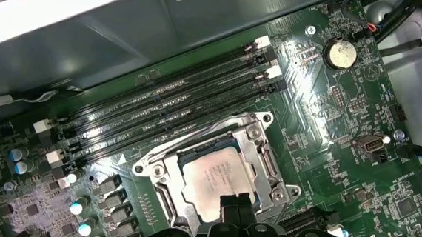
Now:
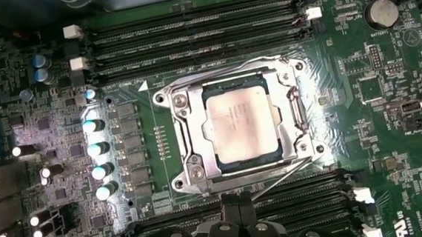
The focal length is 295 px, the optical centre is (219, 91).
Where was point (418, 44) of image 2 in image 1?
[378, 77]
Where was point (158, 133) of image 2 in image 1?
[142, 201]
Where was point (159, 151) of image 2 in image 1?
[146, 217]
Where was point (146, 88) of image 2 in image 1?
[124, 161]
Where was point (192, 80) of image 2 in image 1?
[166, 148]
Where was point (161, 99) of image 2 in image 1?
[140, 169]
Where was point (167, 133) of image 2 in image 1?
[151, 200]
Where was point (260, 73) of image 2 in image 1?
[231, 133]
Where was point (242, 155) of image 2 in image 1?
hidden
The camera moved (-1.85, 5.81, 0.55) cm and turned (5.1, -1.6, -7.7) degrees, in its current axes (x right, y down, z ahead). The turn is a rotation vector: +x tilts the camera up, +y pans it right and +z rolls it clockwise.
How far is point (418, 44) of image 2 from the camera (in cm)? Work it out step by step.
Match in image 1: (378, 77)
Lens distortion: small
With the camera's turn undone = (378, 77) rotated by (-5.1, 1.6, 7.7) degrees = (388, 126)
Disparity in y = 126 - 44 = 82 px
Pixels from centre = 126 - 91 = 35 px
Depth = (focal length · move down - pixels from centre · move ahead) / disparity = (295 · 5.81 - 35 · 0.55) / 82 = (1713.95 - 19.25) / 82 = 1694.7 / 82 = 20.7 cm
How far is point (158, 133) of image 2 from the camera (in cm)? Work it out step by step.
Match in image 1: (142, 201)
Lens distortion: small
With the camera's turn undone = (142, 201) rotated by (-5.1, 1.6, 7.7) degrees = (132, 220)
Disparity in y = 220 - 133 = 87 px
Pixels from centre = 220 - 91 = 129 px
Depth = (focal length · move down - pixels from centre · move ahead) / disparity = (295 · 5.81 - 129 · 0.55) / 87 = (1713.95 - 70.95) / 87 = 1643 / 87 = 18.9 cm
